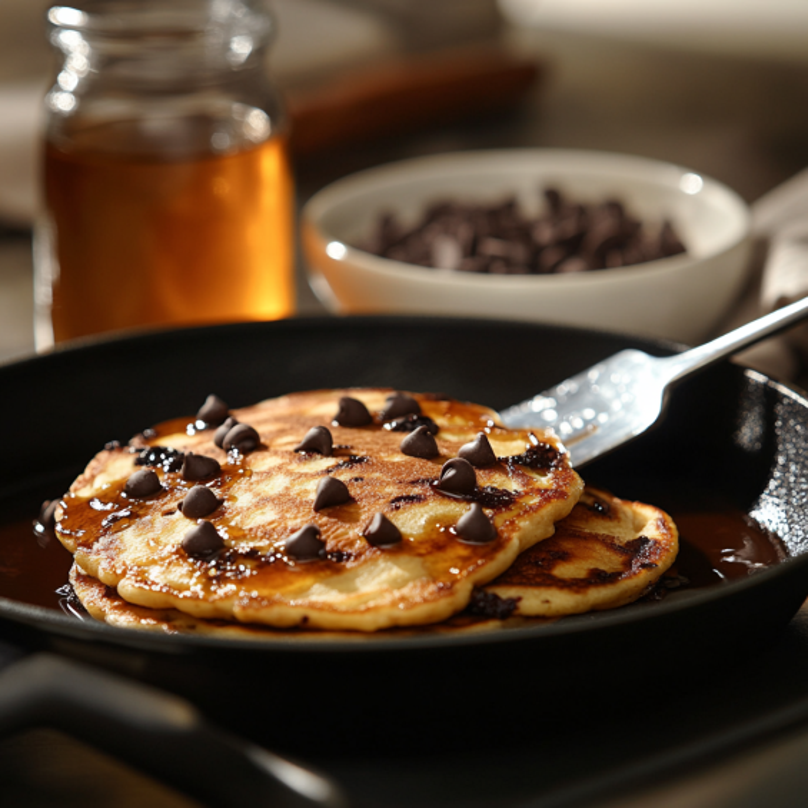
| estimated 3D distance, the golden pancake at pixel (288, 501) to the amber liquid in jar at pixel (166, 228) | 6 in. |
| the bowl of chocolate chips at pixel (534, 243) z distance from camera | 19 in. |
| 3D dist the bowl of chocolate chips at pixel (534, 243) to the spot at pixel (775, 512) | 7 in. |
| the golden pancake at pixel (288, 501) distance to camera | 12 in. |
